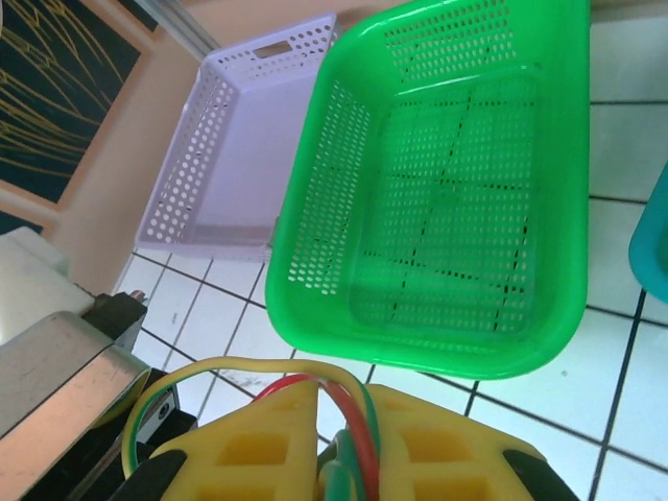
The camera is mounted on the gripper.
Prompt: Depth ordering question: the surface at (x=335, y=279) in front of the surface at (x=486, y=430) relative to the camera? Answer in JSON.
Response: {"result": false}

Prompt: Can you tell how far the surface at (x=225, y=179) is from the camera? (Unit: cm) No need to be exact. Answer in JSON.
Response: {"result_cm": 65}

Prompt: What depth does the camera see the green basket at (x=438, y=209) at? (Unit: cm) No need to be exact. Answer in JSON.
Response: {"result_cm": 44}

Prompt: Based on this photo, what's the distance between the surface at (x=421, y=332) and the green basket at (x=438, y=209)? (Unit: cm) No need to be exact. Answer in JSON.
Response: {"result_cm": 13}

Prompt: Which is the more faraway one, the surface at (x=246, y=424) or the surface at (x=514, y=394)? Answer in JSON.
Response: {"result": "surface at (x=514, y=394)"}

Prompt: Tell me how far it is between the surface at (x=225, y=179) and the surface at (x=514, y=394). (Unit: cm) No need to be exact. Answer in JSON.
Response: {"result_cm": 50}

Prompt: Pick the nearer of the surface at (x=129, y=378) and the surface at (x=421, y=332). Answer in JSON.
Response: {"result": "surface at (x=129, y=378)"}

